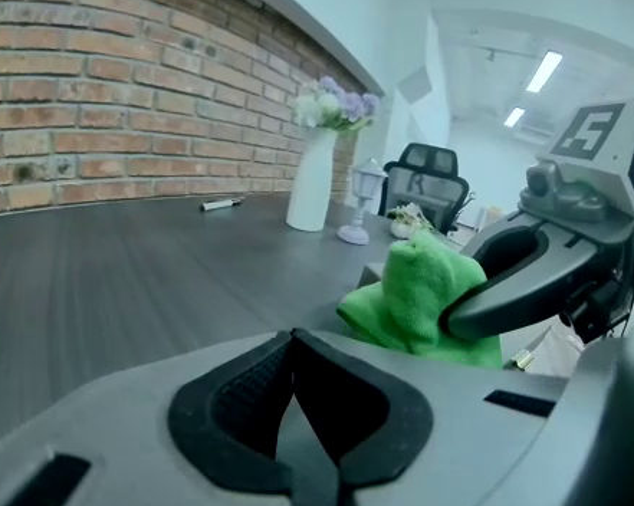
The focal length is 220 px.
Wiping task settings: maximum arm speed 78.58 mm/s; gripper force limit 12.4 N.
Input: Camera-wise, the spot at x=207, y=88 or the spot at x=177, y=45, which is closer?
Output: The spot at x=177, y=45.
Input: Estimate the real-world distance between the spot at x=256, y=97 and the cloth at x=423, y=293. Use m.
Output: 0.790 metres.
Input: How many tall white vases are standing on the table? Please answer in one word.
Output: One
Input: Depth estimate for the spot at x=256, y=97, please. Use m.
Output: 0.613 metres.
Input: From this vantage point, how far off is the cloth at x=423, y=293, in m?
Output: 0.118 metres.
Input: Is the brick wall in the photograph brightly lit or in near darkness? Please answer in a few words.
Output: Brightly lit
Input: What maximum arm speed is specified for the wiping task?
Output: The specified maximum arm speed is 78.58 mm/s.
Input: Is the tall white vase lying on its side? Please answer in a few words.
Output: No, it is upright.
